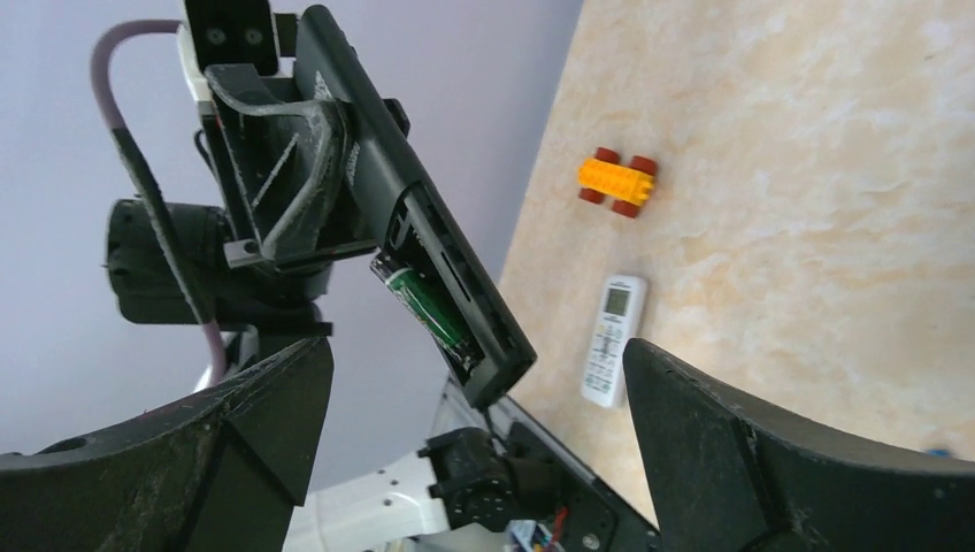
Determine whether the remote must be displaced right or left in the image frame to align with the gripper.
Left

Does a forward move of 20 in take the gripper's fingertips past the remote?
Yep

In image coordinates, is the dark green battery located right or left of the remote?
Left

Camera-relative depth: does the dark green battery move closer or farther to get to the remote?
Farther

